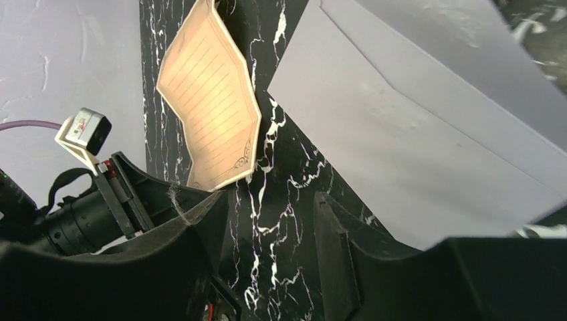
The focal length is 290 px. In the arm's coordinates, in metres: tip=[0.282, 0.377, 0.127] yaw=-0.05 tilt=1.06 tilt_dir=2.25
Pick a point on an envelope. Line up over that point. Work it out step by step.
Envelope: pixel (440, 187)
Spot straight below the gripper: (379, 171)
Error right in the image ≈ 0.043 m
Error up in the image ≈ -0.005 m
Image right, in the arm's axes = (cos(yaw), sin(yaw)) = (cos(-0.05), sin(-0.05)) = (0.999, -0.050)
Image up, in the arm's axes = (-sin(yaw), cos(yaw)) = (0.050, 0.999)
Move = error right × image right + error up × image up = 0.043 × (0.999, -0.050) + (-0.005) × (0.050, 0.999) = (0.043, -0.007) m
New position = tip + move = (0.282, 0.377) + (0.043, -0.007) = (0.325, 0.370) m
Distance to move = √(0.043² + (-0.007)²) = 0.044 m
Lined up before the move (within 0.02 m)? 0.044 ≥ 0.02, so no
